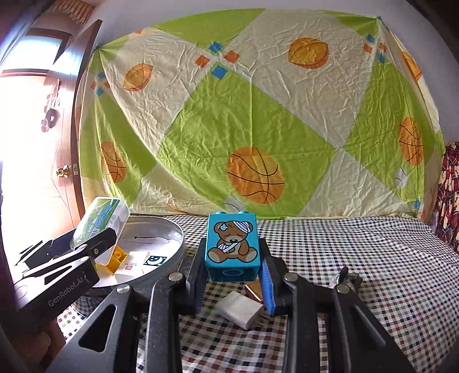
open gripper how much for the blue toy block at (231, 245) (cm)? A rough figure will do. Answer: 3 cm
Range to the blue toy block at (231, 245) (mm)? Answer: 101 mm
